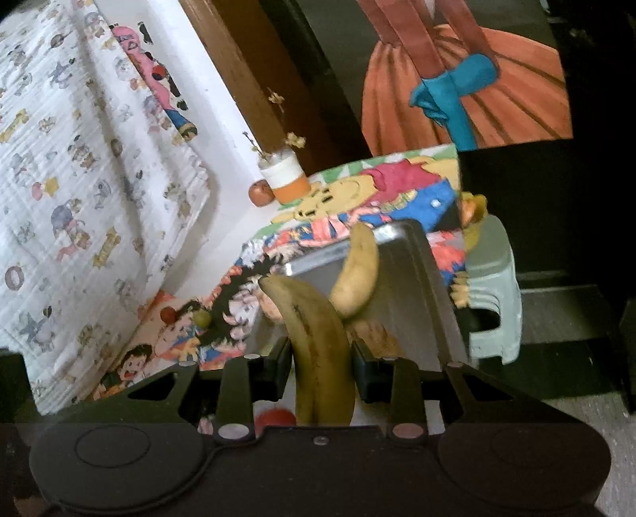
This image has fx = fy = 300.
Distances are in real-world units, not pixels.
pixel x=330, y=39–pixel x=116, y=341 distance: 33.1 inches.
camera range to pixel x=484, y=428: 2.0 inches.
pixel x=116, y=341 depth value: 15.8 inches.
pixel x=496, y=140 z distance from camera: 24.7 inches.
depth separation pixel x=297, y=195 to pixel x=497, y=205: 5.4 inches.
